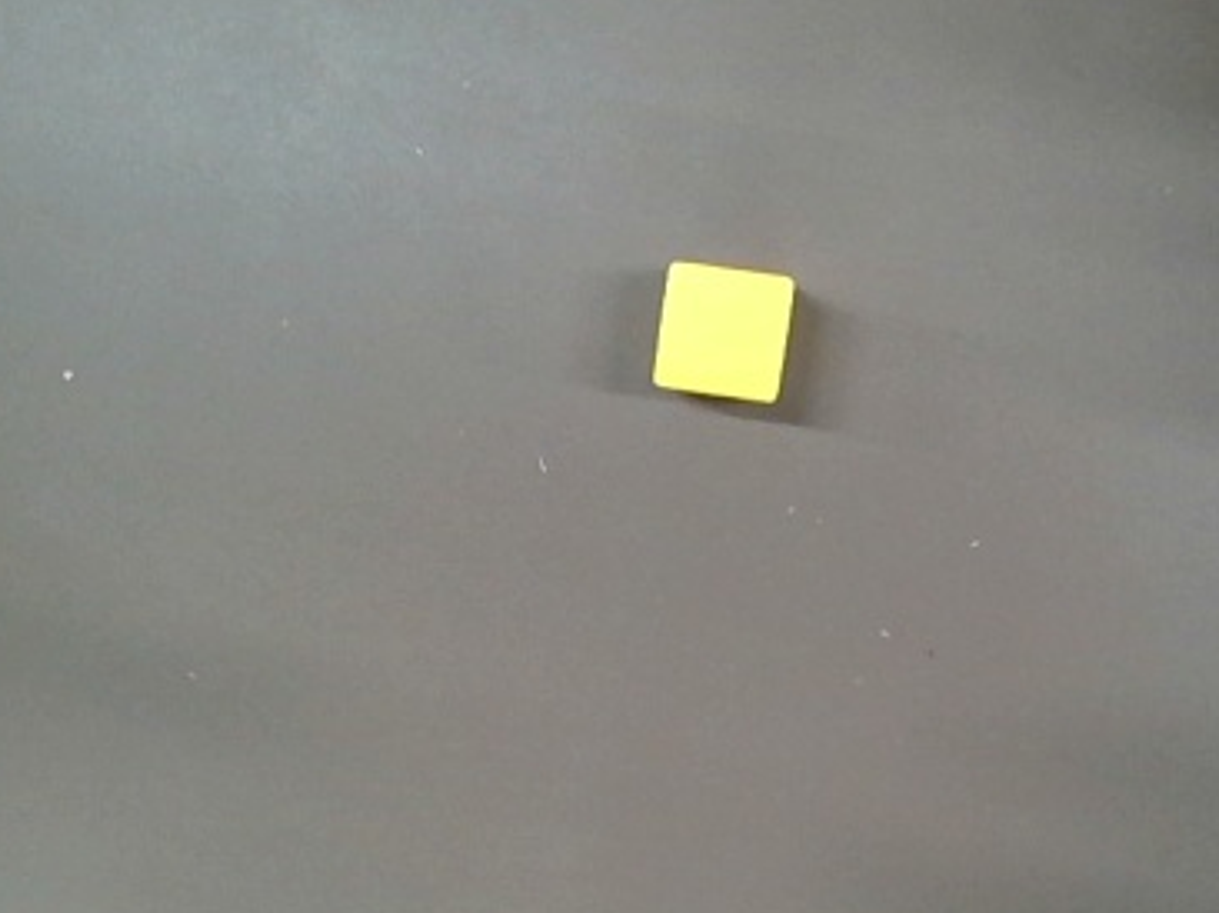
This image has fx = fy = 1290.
[INFO] gripper opening for the yellow block (centimetres): 4.9
